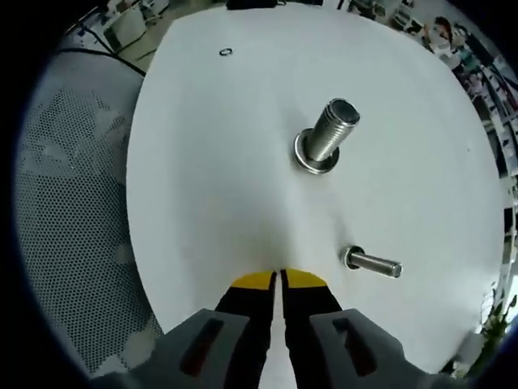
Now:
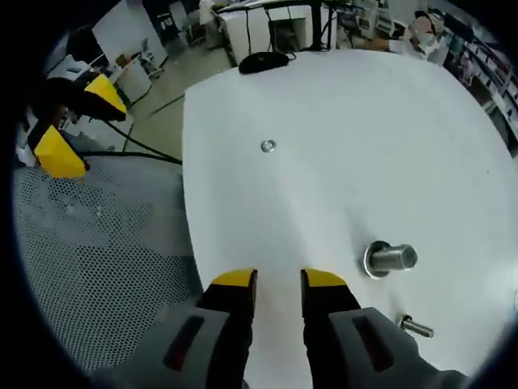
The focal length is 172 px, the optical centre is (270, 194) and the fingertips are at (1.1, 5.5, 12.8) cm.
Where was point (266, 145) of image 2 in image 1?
[224, 52]
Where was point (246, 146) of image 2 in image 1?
[209, 53]
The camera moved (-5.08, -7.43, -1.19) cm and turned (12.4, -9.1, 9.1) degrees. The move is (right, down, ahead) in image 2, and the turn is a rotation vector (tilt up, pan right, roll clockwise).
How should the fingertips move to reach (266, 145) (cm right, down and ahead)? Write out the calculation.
Match in image 1: (224, 52)
Lens distortion: too large to triangulate
Depth by eye ≈ 21.8 cm
Right of the camera ≈ -0.6 cm
Down from the camera ≈ -6.4 cm
From the fingertips = (right, down, depth) - fingertips = (-0.6, -6.4, 21.8) - (1.1, 5.5, 12.8) = (-1.7, -11.9, 9.0) cm
Between the fingers? no
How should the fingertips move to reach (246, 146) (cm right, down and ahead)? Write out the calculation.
Match in image 1: (209, 53)
Lens distortion: too large to triangulate
Depth by eye ≈ 22.3 cm
Right of the camera ≈ -3.3 cm
Down from the camera ≈ -6.6 cm
From the fingertips = (right, down, depth) - fingertips = (-3.3, -6.6, 22.3) - (1.1, 5.5, 12.8) = (-4.4, -12.1, 9.5) cm
Between the fingers? no
